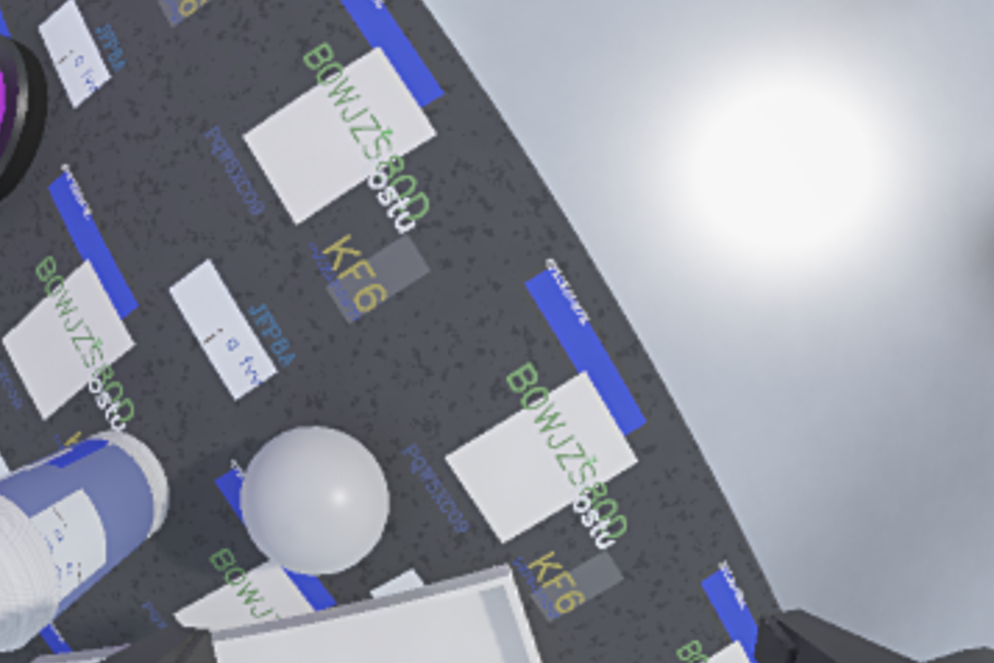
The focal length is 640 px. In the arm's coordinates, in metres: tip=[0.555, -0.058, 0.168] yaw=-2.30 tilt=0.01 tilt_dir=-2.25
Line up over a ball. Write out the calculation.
Ball: pixel (316, 500)
Going straight down, the gripper lands at: (476, 450)
Error right in the picture ≈ -0.055 m
Error up in the picture ≈ -0.002 m
Picture right, in the arm's axes = (cos(yaw), sin(yaw)) = (cos(-2.30), sin(-2.30)) = (-0.666, -0.746)
Picture up, in the arm's axes = (-sin(yaw), cos(yaw)) = (0.746, -0.666)
Move = error right * picture right + error up * picture up = -0.055 * (-0.666, -0.746) + (-0.002) * (0.746, -0.666) = (0.035, 0.042) m
Target = tip + move = (0.555, -0.058) + (0.035, 0.042) = (0.590, -0.016) m
Length of the move = sqrt(0.035^2 + 0.042^2) = 0.055 m
Lined up before moving (within 0.02 m)? 0.055 >= 0.02, so no
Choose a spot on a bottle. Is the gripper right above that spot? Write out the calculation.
Bottle: pixel (12, 555)
Going straight down, the gripper lands at: (476, 450)
Error right in the picture ≈ -0.144 m
Error up in the picture ≈ -0.005 m
Picture right, in the arm's axes = (cos(yaw), sin(yaw)) = (cos(-2.30), sin(-2.30)) = (-0.666, -0.746)
Picture up, in the arm's axes = (-sin(yaw), cos(yaw)) = (0.746, -0.666)
Move = error right * picture right + error up * picture up = -0.144 * (-0.666, -0.746) + (-0.005) * (0.746, -0.666) = (0.092, 0.111) m
Target = tip + move = (0.555, -0.058) + (0.092, 0.111) = (0.647, 0.053) m
Length of the move = sqrt(0.092^2 + 0.111^2) = 0.144 m
Lined up (within 0.02 m)? 0.144 >= 0.02, so no
